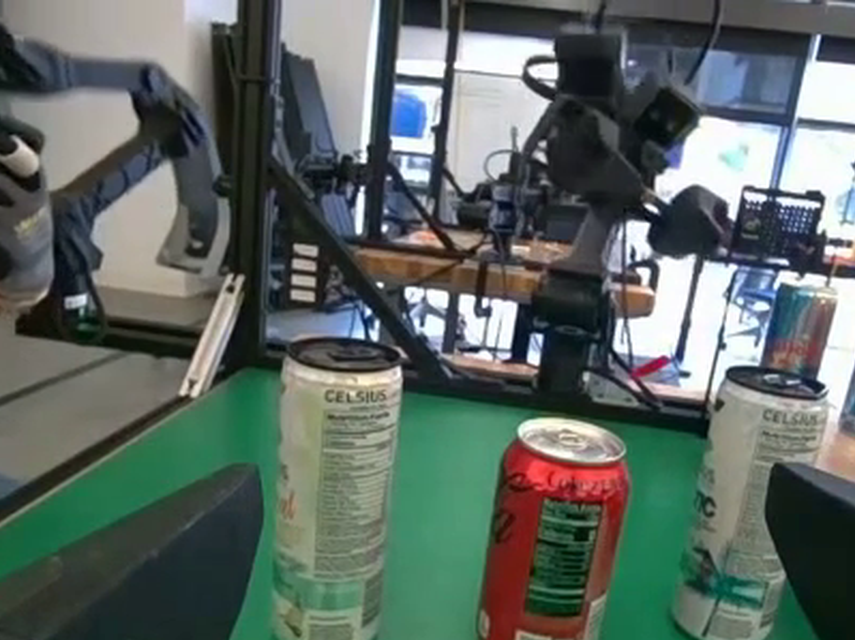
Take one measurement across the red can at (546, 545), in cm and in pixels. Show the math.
Actual span ≈ 6.3 cm
Edges: (491, 534), (613, 559)
Apparent span = √((613 − 491)² + (559 − 534)²) = 125 px
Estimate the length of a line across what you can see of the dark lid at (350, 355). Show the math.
Actual span ≈ 5.2 cm
Edges: (290, 355), (399, 355)
Apparent span = 399 − 290 = 109 px
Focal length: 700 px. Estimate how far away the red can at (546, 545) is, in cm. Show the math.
Distance = focal length × actual span / apparent span = 700 × 6.3 / 125 = 35.3 cm
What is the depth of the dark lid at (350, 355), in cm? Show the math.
Distance = focal length × actual span / apparent span = 700 × 5.2 / 109 = 33.4 cm
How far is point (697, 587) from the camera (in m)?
0.407
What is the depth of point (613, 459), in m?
0.339
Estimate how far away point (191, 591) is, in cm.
8.2
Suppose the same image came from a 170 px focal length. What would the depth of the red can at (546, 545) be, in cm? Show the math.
Distance = focal length × actual span / apparent span = 170 × 6.3 / 125 = 8.6 cm
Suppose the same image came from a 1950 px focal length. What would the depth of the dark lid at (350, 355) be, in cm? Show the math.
Distance = focal length × actual span / apparent span = 1950 × 5.2 / 109 = 93.0 cm
